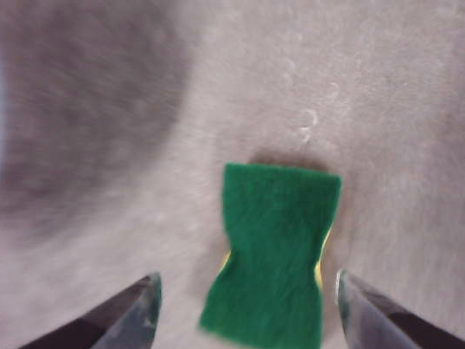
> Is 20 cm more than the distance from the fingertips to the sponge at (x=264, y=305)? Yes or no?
Yes
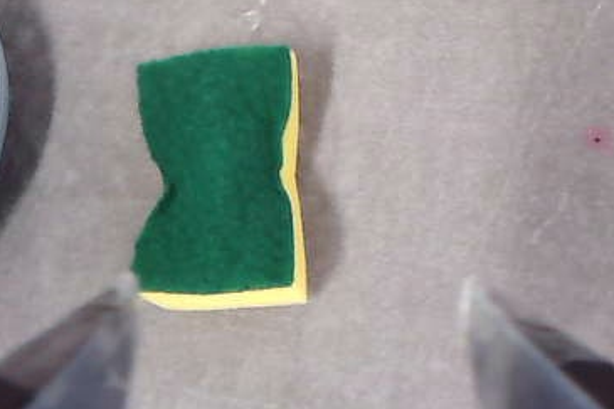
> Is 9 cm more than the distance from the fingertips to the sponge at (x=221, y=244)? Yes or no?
No
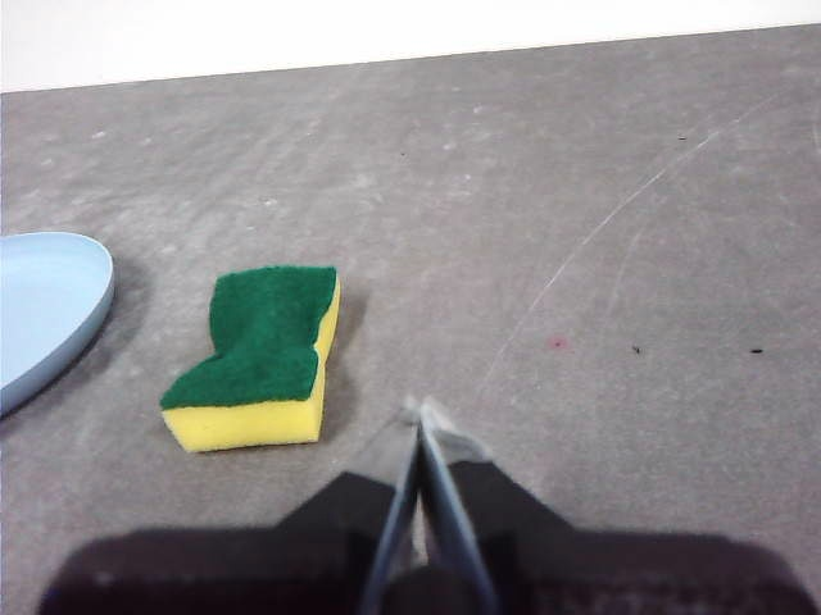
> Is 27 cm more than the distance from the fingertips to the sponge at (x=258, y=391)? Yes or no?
Yes
